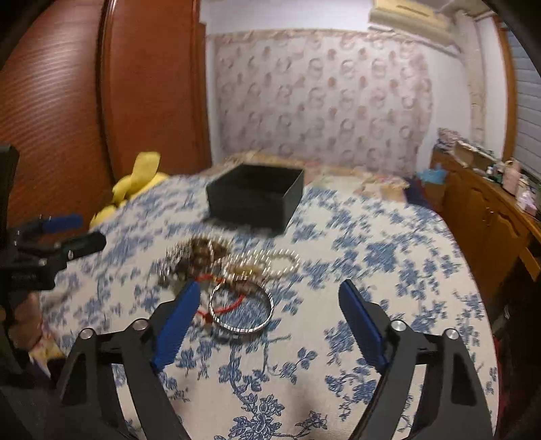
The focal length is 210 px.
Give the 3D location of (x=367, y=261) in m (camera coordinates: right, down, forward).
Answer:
(0.124, 0.042, 0.241)

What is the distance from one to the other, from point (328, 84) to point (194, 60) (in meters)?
1.282

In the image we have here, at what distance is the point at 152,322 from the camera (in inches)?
2.81

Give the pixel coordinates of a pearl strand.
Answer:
(267, 262)

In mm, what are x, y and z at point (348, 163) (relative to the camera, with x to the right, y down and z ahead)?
(825, -673, 1997)

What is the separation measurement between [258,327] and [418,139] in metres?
2.271

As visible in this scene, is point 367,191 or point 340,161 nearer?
point 367,191

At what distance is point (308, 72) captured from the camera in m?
1.606

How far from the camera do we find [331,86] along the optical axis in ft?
5.329

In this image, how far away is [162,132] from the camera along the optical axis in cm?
97.6

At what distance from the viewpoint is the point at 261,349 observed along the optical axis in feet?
0.518

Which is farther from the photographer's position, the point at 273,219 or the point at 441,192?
the point at 441,192

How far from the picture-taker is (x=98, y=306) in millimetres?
179

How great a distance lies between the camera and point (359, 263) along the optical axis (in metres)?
0.241

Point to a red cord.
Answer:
(225, 303)

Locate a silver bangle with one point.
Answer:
[241,310]

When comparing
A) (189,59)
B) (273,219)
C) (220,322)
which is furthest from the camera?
(189,59)

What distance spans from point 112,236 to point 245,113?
2.137 meters

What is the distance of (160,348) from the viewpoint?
0.062 meters

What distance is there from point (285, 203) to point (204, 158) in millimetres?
1340
